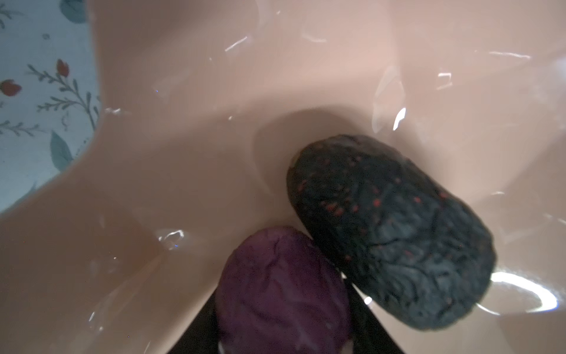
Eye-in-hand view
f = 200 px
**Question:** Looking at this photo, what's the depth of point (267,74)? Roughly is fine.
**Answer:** 7 centimetres.

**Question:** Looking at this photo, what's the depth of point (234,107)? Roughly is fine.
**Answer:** 8 centimetres.

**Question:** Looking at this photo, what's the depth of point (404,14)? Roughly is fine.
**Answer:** 7 centimetres.

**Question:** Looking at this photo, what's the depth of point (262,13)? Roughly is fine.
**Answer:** 7 centimetres.

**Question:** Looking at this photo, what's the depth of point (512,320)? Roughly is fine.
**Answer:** 11 centimetres.

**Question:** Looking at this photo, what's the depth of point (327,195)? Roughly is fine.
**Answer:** 7 centimetres.

